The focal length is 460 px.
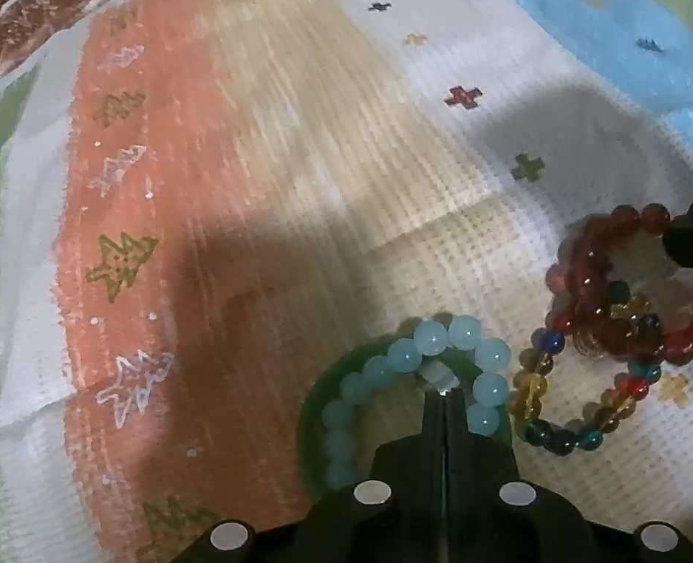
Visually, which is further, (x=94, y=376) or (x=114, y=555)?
(x=94, y=376)

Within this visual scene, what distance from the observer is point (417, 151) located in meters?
0.20

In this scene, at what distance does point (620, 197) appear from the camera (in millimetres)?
168

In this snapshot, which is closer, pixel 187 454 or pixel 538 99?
pixel 187 454

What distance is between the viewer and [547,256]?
0.17 m

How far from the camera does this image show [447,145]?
19.9cm

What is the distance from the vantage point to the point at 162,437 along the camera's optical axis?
0.522 ft

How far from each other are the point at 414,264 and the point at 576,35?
0.19 metres

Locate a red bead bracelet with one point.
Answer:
(619, 288)

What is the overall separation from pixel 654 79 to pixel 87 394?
334 millimetres

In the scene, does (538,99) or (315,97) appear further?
(315,97)

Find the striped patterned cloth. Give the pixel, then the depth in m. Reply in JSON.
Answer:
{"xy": [287, 140], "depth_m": 0.221}

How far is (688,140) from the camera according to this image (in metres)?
0.17

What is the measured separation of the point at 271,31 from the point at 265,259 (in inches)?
7.13

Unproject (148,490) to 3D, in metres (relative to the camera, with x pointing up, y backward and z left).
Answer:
(-0.077, -0.149, 0.079)

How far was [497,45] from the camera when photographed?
23.0cm

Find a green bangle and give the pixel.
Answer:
(316, 399)

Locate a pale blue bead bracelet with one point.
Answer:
(434, 343)

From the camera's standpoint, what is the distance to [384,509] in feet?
0.23

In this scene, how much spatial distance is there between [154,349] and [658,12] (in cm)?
38.3

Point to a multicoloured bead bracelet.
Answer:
[545, 391]

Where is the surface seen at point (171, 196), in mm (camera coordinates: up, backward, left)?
(43, -218, 91)
